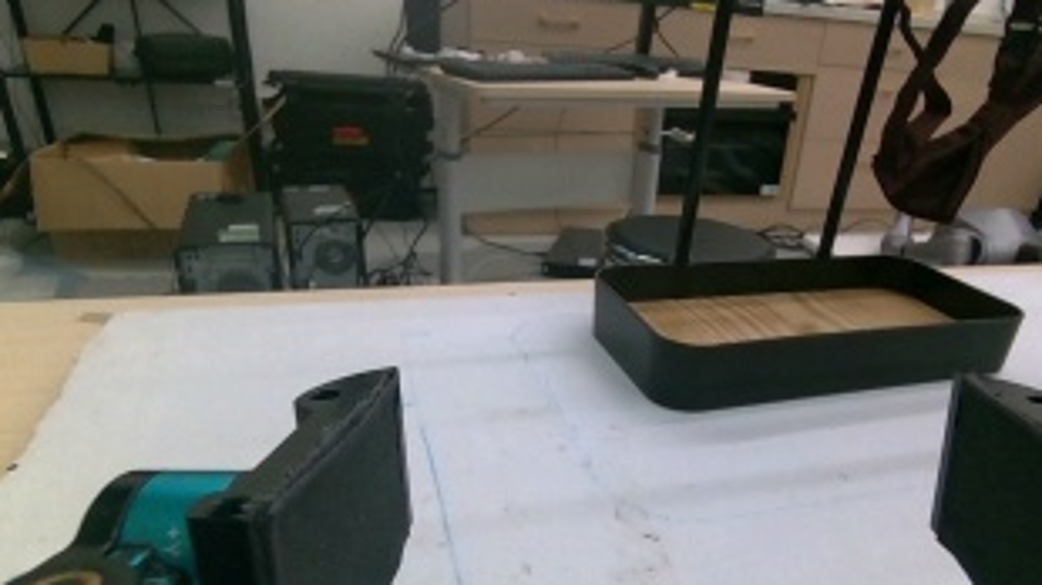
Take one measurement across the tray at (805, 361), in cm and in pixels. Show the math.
True size: about 20.0 cm
Edge pixels: (600, 340), (1019, 321)
Apparent size = sqrt((1019 - 600)^2 + (340 - 321)^2) = 419 px
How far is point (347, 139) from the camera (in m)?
2.50
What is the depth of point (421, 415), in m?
0.29
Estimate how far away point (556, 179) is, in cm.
195.6
